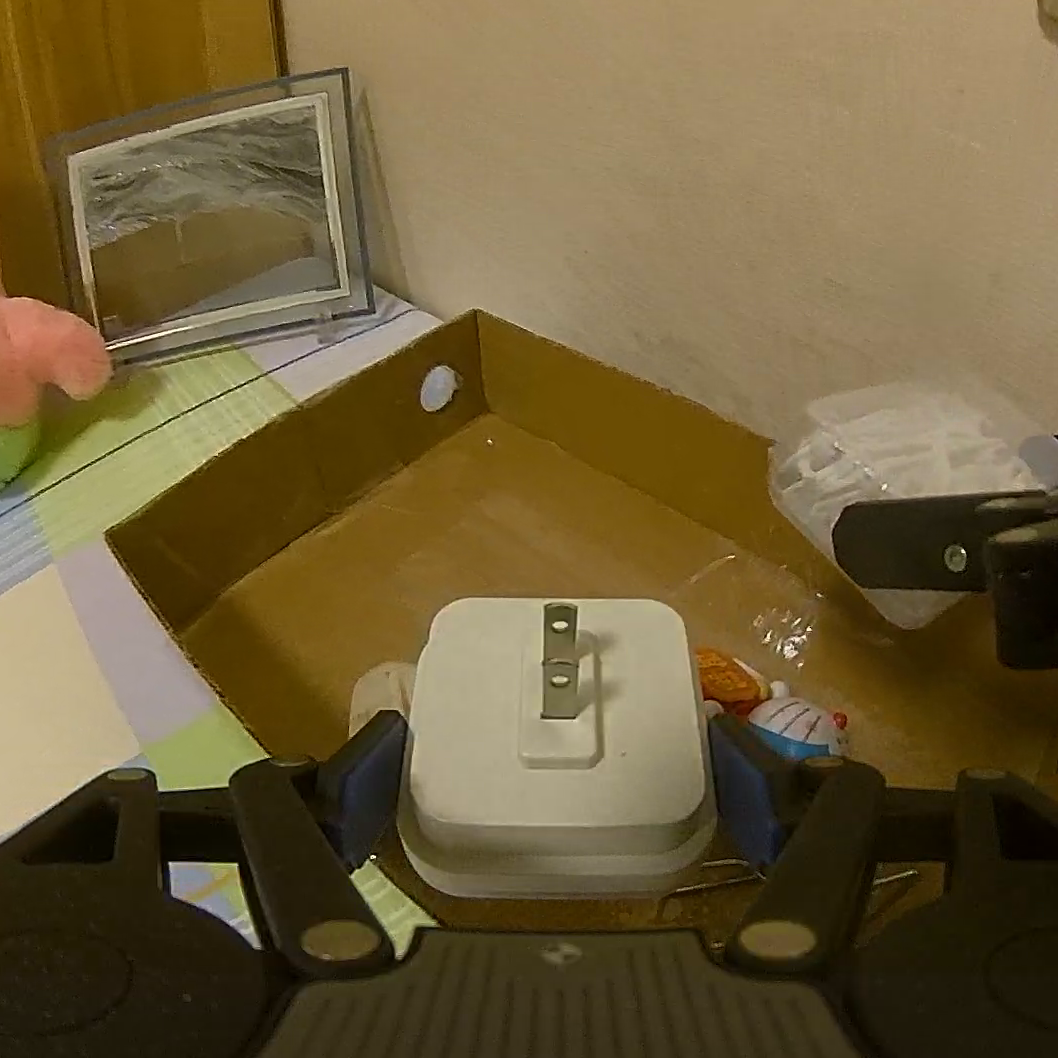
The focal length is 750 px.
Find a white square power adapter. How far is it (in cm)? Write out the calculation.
Location: (555, 720)
Edges: (410, 747), (706, 747)
Size in the image = 706 - 410 = 296 px
Real size ≈ 5.3 cm
Distance from the camera = focal length * real size / size in the image = 750 * 5.3 / 296 = 13.4 cm
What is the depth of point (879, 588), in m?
0.15
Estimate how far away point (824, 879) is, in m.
0.07
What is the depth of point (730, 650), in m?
0.29
